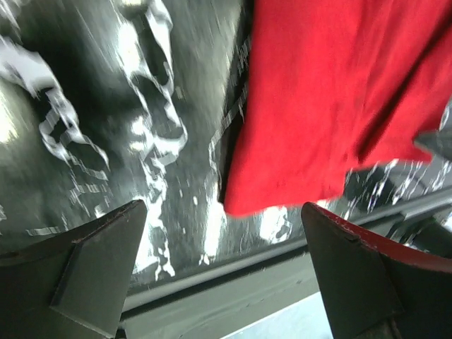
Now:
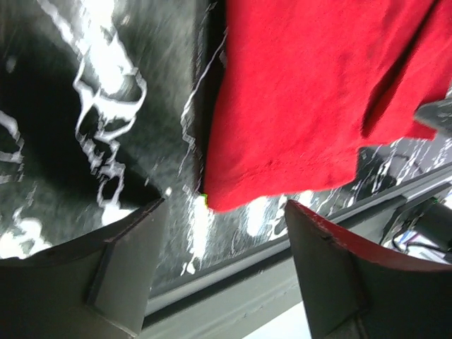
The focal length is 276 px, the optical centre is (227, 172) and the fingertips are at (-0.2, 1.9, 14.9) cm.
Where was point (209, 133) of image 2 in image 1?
[228, 160]
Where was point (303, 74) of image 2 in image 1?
[304, 120]
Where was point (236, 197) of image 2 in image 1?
[248, 206]
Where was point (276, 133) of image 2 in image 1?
[282, 161]
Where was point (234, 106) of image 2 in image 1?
[251, 142]
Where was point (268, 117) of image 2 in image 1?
[276, 150]
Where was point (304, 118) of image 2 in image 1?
[304, 151]
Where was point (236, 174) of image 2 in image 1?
[249, 189]
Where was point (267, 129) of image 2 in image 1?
[276, 158]
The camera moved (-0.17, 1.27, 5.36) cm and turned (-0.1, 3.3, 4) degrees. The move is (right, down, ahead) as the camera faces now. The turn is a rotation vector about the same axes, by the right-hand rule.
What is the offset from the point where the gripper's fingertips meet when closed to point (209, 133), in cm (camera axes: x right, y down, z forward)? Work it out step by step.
Same point in image 1: (228, 160)
Lens distortion: small
Corrected for the turn = (228, 160) rotated by (0.1, -3.3, -4) degrees = (211, 160)
Shift in y = 160 - 133 = 27 px
Pixels from centre = 160 - 172 = -12 px
Depth = (focal length × move down - pixels from centre × move ahead) / shift = (276 × 1.27 - (-12) × 5.36) / 27 = (350.52 - (-64.32)) / 27 = 414.84 / 27 = 15.4 cm
Right of the camera = (x - centre x) × depth / focal length = (209 - 227) × 15.4 / 276 = -1.0 cm
Down from the camera = (y - centre y) × depth / focal length = (133 - 172) × 15.4 / 276 = -2.2 cm
From the fingertips = (right, down, depth) - fingertips = (-1.0, -2.2, 15.4) - (-0.2, 1.9, 14.9) = (-0.8, -4.1, 0.5) cm
If I closed now, would that point be between the fingertips? no
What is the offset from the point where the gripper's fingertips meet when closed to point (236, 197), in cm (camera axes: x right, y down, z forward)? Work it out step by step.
Same point in image 1: (248, 206)
Lens distortion: small
Corrected for the turn = (248, 206) rotated by (0.1, -3.3, -4) degrees = (234, 204)
Shift in y = 204 - 197 = 7 px, too small to triangulate
Depth by eye ≈ 16.2 cm
Right of the camera = (x - centre x) × depth / focal length = (236 - 227) × 16.2 / 276 = 0.5 cm
Down from the camera = (y - centre y) × depth / focal length = (197 - 172) × 16.2 / 276 = 1.5 cm
From the fingertips = (right, down, depth) - fingertips = (0.5, 1.5, 16.2) - (-0.2, 1.9, 14.9) = (0.7, -0.4, 1.3) cm
If I closed now, would that point be between the fingertips? maybe
